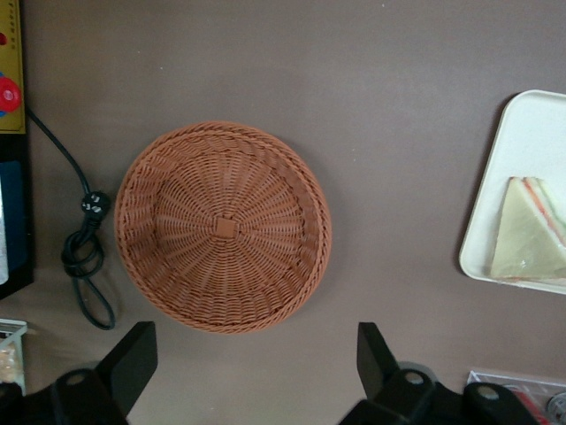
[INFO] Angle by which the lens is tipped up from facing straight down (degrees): 13
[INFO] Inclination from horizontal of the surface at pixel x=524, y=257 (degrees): 68
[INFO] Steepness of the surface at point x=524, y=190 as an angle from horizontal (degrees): 3
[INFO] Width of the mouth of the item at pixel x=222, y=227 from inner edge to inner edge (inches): 11
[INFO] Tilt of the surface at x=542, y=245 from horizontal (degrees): 42
